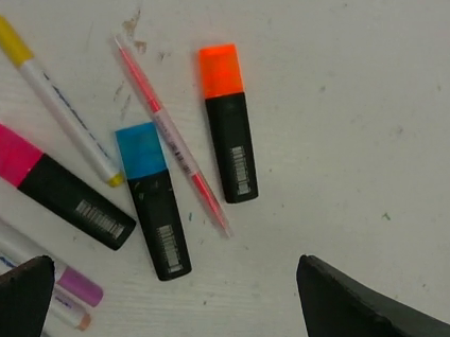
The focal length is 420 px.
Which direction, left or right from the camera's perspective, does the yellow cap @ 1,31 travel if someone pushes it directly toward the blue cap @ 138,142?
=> right
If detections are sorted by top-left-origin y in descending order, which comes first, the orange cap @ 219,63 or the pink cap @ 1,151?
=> the pink cap
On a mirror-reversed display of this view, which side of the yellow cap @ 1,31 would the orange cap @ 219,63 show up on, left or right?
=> left
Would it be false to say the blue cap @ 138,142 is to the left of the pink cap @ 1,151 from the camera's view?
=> yes
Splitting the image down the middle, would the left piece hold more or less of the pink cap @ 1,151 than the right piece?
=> more
